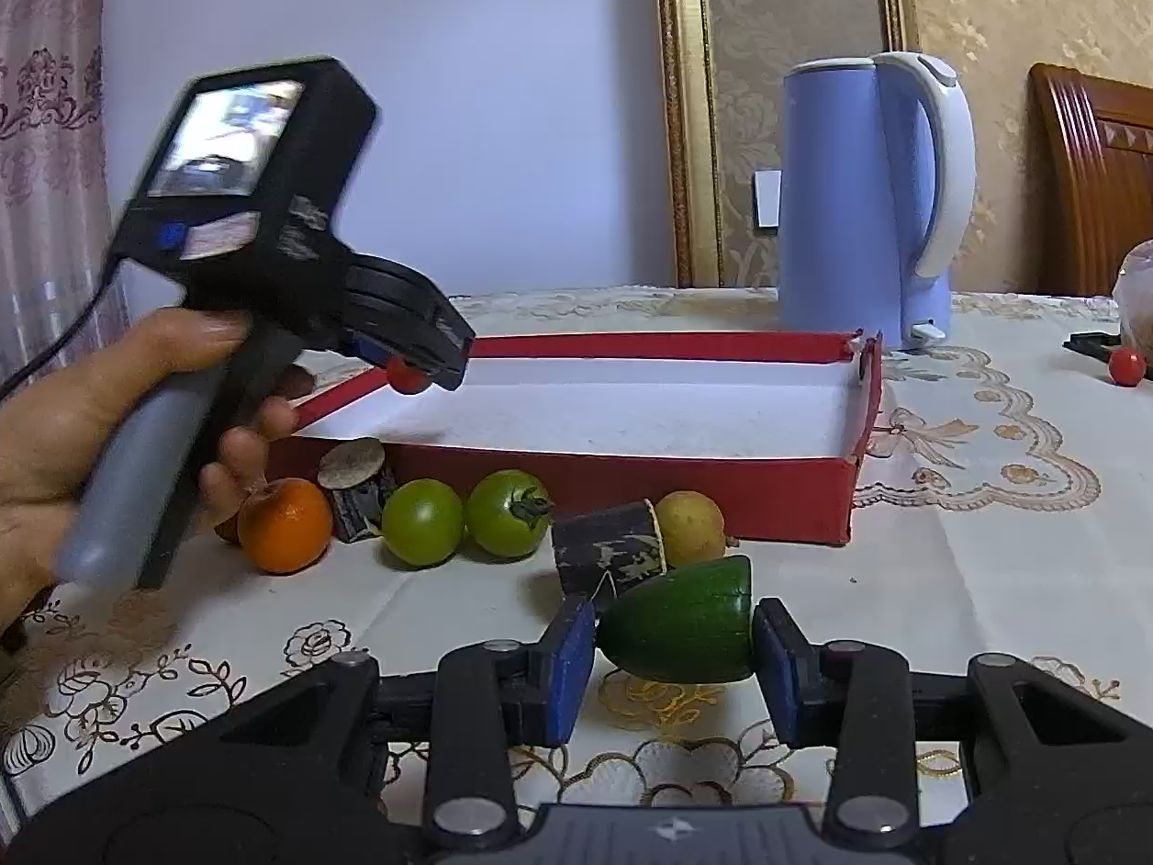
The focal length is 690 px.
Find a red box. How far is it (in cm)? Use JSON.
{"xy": [754, 420], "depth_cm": 37.9}
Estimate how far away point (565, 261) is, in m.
1.14
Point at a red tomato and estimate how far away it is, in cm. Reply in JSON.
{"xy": [1126, 365], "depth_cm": 39.9}
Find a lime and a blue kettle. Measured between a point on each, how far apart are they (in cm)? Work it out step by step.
Lime: pixel (422, 515), depth ~ 25.0 cm
Blue kettle: pixel (876, 133), depth ~ 45.9 cm
Gap in the image plane ~ 36.0 cm
Depth gap = 45.9 - 25.0 = 20.9 cm
Total distance = sqrt(gap in the image plane**2 + depth gap**2) = sqrt(36.0**2 + 20.9**2) = 41.6 cm
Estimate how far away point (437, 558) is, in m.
0.25
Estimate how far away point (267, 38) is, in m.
0.97
